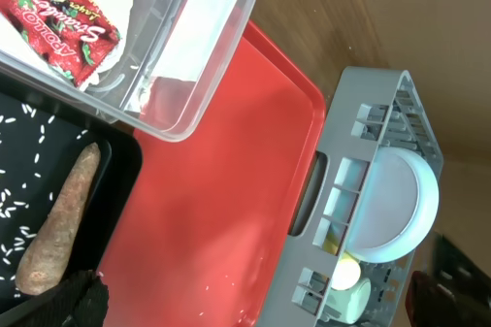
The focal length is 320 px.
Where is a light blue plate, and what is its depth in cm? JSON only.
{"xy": [397, 203], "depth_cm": 43.0}
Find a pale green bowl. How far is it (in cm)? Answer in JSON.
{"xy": [353, 298], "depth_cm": 57.1}
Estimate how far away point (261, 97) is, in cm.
41.2
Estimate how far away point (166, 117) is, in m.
0.231
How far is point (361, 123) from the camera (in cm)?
50.3
